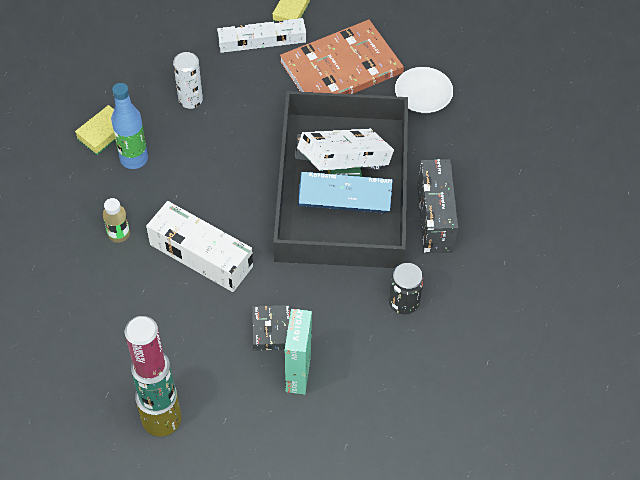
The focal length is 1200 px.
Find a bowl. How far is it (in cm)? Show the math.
Location: (424, 89)
Opposite edges: (395, 90), (452, 90)
Apparent size = 452 − 395 = 57 px
Physical size ≈ 12.5 cm
Depth = focal length × physical size ÷ apparent size = 1200 × 12.5 ÷ 57 = 263.2 cm
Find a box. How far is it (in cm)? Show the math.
Location: (200, 246)
Opposite edges: (153, 219), (247, 273)
Apparent size = √((247 − 153)² + (273 − 219)²) = 108 px
Physical size ≈ 21.4 cm
Depth = focal length × physical size ÷ apparent size = 1200 × 21.4 ÷ 108 = 237.8 cm
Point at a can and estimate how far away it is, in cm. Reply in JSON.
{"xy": [188, 80], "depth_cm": 253.0}
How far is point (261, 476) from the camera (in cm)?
217.7
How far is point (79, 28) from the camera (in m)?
2.73
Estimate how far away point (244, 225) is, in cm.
246.0
